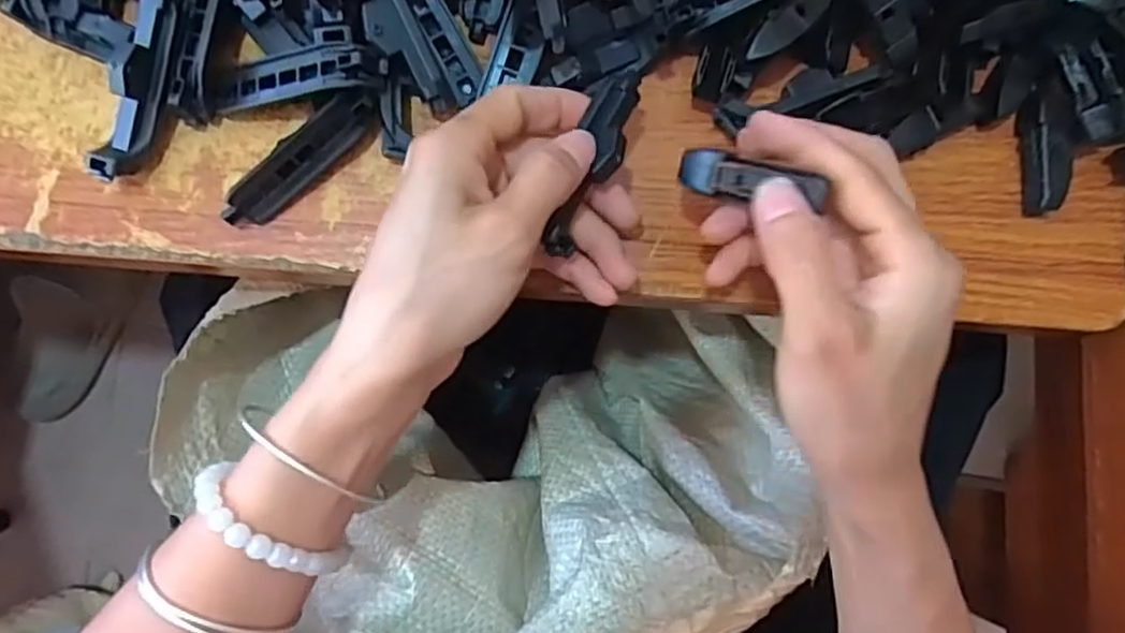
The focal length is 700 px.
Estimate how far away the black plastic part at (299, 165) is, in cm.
27.6
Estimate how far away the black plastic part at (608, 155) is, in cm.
26.0
